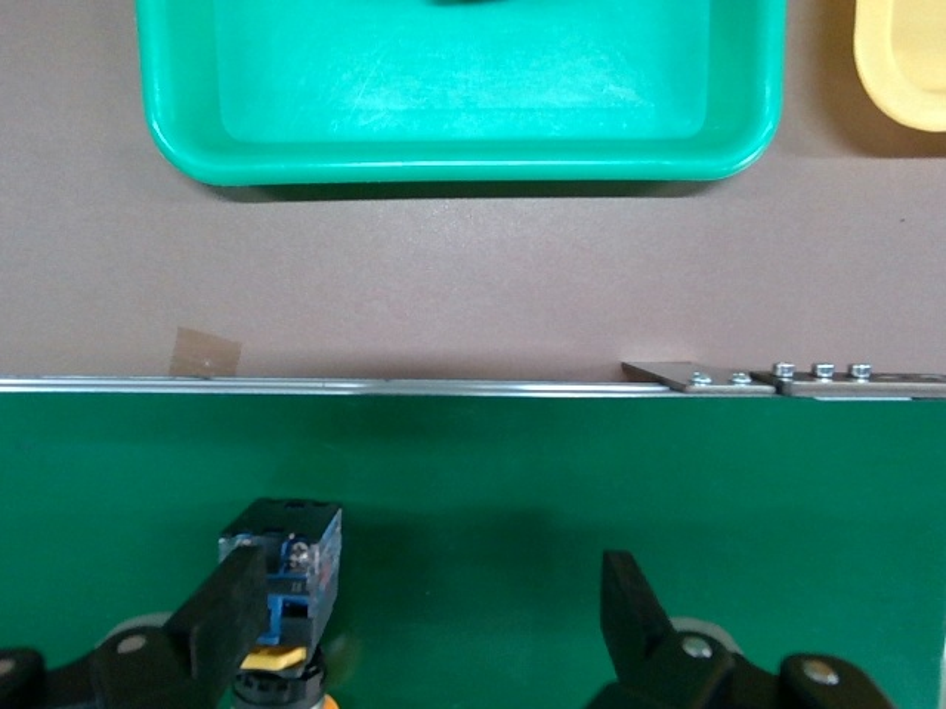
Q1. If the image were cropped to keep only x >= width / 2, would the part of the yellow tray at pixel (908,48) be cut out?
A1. No.

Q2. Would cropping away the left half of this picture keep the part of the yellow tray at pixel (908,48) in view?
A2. Yes.

